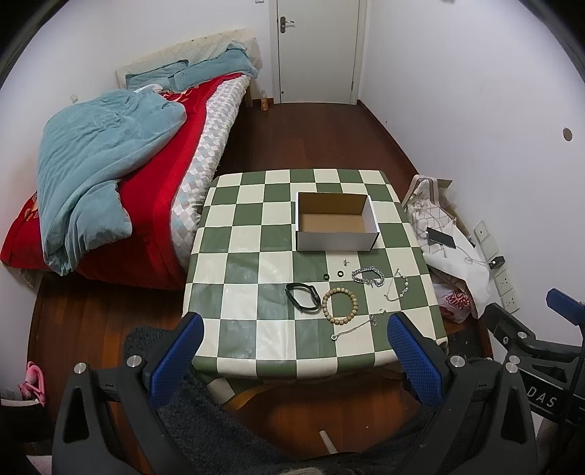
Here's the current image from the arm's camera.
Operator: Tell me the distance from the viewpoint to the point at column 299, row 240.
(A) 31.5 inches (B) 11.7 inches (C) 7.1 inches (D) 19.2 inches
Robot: (D)
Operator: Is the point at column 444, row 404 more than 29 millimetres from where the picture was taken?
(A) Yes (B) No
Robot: (A)
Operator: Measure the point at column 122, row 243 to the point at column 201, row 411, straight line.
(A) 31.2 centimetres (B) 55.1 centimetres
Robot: (B)
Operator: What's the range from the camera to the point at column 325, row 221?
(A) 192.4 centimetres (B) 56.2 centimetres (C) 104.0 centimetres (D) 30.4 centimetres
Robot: (B)
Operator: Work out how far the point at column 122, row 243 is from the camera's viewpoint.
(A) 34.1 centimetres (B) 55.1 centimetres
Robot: (B)
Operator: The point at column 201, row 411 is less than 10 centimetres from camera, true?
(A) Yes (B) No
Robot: (B)
